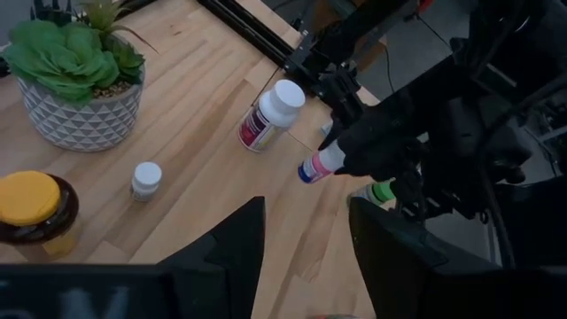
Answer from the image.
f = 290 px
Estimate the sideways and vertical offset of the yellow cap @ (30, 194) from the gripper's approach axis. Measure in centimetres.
It's 23.6 centimetres to the left and 5.7 centimetres down in the gripper's frame.
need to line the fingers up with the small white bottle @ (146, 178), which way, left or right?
Should be left.
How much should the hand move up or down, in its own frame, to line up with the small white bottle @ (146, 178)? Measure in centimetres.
Shift 9.2 centimetres down.
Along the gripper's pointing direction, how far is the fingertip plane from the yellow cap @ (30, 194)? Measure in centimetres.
About 12.9 centimetres, forward only.
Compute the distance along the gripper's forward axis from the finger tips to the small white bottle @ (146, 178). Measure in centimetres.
Around 24.8 centimetres forward.
